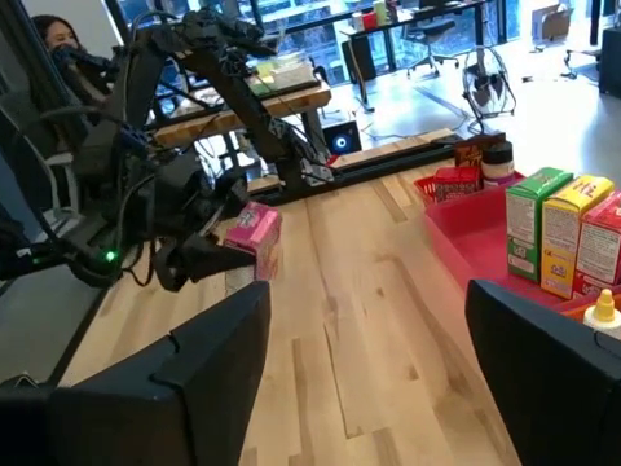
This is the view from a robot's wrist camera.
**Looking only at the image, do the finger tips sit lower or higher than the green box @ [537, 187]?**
lower

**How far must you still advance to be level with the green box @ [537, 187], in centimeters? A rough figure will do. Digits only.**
36

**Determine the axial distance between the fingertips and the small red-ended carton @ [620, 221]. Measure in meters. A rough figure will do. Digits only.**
0.27

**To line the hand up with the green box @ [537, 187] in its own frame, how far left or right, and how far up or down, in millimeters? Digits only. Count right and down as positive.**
+214, +65

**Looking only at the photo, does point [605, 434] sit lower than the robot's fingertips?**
yes

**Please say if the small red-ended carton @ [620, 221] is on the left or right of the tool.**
right

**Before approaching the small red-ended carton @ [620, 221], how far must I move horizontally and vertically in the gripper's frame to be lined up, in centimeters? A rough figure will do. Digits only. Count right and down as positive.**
+25, +7

